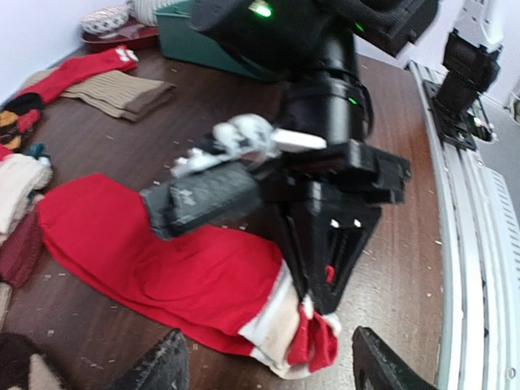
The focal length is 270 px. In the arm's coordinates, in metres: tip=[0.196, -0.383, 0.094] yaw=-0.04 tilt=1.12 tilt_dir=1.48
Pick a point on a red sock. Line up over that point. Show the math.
Red sock: at (162, 251)
Where the gripper would land: (261, 361)
Error right in the image ≈ -0.074 m
Error up in the image ≈ 0.073 m
Image right, in the arm's axes = (cos(yaw), sin(yaw)) = (cos(-0.04), sin(-0.04)) = (0.999, -0.040)
Image up, in the arm's axes = (-sin(yaw), cos(yaw)) = (0.040, 0.999)
Move = error right × image right + error up × image up = -0.074 × (0.999, -0.040) + 0.073 × (0.040, 0.999) = (-0.071, 0.076) m
New position = tip + move = (0.196, -0.383) + (-0.071, 0.076) = (0.125, -0.307) m
Distance to move = √((-0.071)² + 0.076²) = 0.104 m
Lined up already (within 0.02 m)? 0.104 ≥ 0.02, so no
